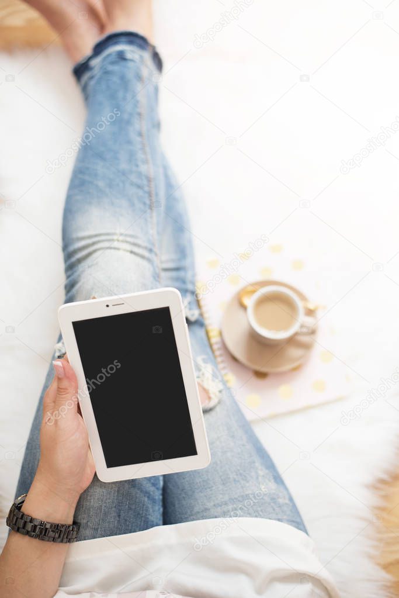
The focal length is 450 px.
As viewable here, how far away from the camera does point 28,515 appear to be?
1.86 feet

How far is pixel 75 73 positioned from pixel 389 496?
1.03 m

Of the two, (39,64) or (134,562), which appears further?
(39,64)

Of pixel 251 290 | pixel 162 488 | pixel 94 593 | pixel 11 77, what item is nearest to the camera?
pixel 94 593

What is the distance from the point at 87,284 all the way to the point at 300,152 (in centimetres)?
57

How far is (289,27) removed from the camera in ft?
3.53

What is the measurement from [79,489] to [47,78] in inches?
36.0

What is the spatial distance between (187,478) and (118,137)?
605mm

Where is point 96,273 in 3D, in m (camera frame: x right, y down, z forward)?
(-0.17, -0.04, 0.74)

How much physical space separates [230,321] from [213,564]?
41 cm

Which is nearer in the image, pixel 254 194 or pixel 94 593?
pixel 94 593

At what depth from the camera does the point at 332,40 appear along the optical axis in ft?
3.49

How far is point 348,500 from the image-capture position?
0.78 metres

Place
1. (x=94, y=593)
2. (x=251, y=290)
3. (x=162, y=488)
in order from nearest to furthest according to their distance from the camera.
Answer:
1. (x=94, y=593)
2. (x=162, y=488)
3. (x=251, y=290)

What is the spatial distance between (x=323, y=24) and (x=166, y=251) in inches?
27.2

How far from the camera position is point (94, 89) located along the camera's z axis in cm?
89

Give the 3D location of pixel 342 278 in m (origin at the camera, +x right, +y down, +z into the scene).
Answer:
(0.29, -0.04, 0.91)

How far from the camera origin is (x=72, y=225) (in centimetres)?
78

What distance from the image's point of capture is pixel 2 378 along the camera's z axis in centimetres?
86

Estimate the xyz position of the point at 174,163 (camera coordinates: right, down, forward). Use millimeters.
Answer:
(-56, -304, 1012)

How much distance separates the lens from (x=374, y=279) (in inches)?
35.6

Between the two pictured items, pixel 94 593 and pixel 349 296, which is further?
pixel 349 296

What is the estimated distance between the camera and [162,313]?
22.5 inches
